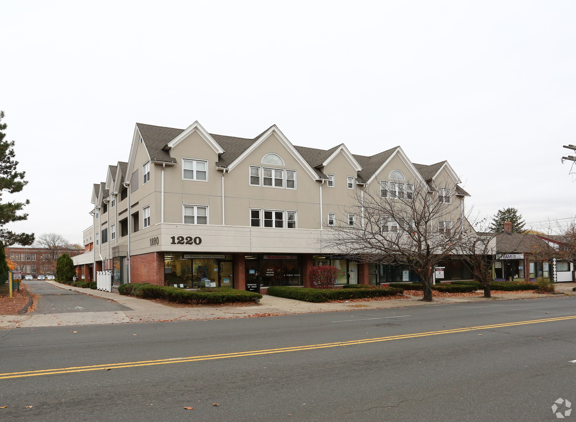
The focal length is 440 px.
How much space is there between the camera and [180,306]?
1995 cm

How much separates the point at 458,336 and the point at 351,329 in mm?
2913

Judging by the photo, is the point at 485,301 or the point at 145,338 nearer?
the point at 145,338

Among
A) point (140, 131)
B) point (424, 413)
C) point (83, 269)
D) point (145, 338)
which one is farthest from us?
point (83, 269)

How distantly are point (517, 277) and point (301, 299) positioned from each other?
86.7 ft

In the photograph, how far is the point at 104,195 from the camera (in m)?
42.1

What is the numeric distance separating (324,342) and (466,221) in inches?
979

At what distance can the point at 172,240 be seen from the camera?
25188 mm

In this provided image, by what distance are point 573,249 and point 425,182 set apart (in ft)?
38.1

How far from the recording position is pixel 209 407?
5.53 metres

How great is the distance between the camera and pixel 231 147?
30109 mm

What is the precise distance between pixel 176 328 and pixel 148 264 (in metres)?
14.8

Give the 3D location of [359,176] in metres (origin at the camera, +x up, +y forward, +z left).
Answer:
(2.65, 34.16, -5.49)

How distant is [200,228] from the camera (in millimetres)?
25984

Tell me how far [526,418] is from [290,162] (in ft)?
84.3

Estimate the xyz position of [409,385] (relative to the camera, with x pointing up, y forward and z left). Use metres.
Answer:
(-2.56, 6.51, -1.78)

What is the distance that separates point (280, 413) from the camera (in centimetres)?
532

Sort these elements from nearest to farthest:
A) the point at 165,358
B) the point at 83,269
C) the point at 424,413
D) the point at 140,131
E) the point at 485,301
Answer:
the point at 424,413
the point at 165,358
the point at 485,301
the point at 140,131
the point at 83,269

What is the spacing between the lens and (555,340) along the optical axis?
1055cm

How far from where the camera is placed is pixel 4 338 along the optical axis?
11.2 m

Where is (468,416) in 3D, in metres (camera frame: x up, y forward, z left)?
(-2.42, 5.23, -2.12)

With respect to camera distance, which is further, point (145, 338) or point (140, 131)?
point (140, 131)

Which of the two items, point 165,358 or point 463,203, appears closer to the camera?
point 165,358
